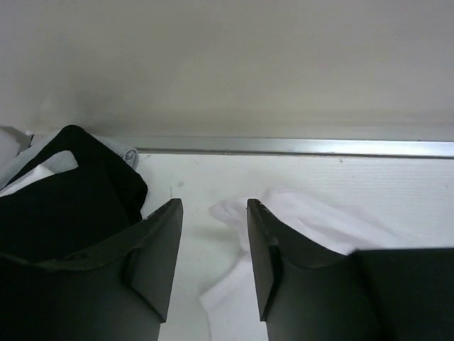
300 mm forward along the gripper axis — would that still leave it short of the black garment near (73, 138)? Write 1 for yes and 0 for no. 0
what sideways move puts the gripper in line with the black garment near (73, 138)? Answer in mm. 201 to the left
